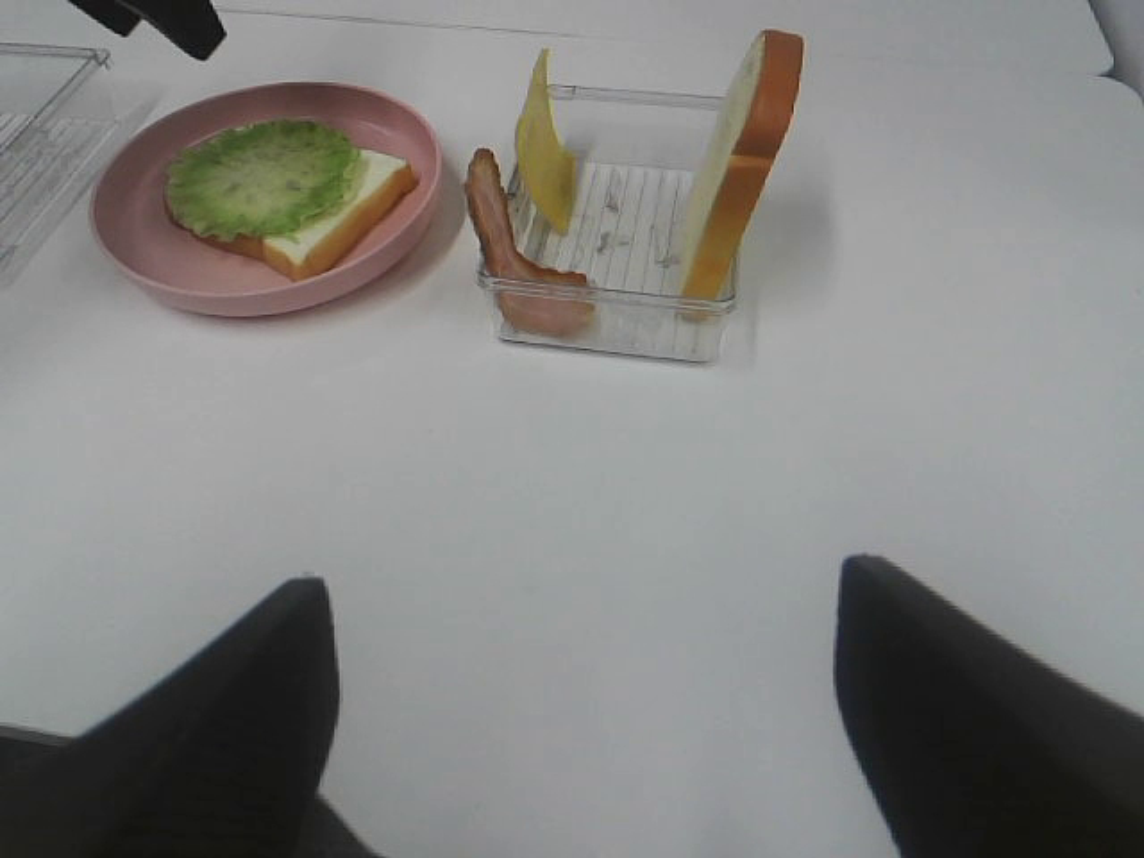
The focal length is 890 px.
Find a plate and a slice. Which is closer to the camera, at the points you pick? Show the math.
Plate: at (192, 276), depth ≈ 51.5 cm
Slice: at (757, 111), depth ≈ 41.1 cm
Depths: 41.1 < 51.5
Closer: slice
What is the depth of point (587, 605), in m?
0.386
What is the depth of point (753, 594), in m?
0.389
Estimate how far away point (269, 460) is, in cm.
43.9
